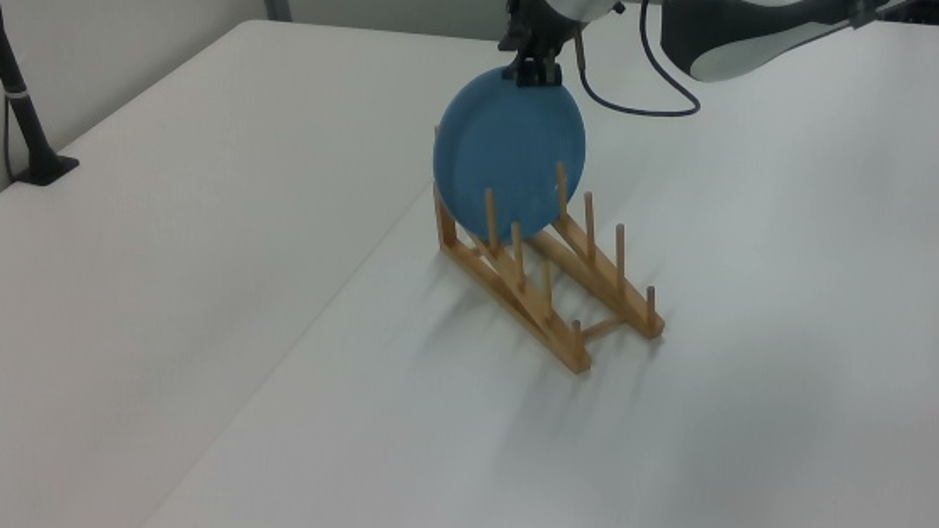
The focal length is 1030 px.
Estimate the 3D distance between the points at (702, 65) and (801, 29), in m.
0.084
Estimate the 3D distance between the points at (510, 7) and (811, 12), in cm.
36.5
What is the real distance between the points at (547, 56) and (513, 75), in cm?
8.3
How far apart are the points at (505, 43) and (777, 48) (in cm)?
35.4
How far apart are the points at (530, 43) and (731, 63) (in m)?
0.254
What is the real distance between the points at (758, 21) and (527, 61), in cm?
30.8
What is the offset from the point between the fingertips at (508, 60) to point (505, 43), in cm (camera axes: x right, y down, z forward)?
-0.4, -1.6, -1.0
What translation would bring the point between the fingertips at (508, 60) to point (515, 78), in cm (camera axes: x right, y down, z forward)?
0.8, 2.4, -1.5
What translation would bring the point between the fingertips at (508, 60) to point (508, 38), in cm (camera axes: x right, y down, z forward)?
0.0, -1.9, -2.2
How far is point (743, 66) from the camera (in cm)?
88.6
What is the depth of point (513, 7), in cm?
109.8
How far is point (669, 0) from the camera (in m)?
0.892
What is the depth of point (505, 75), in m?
1.129
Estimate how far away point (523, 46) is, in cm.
105.9
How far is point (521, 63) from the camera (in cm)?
108.8
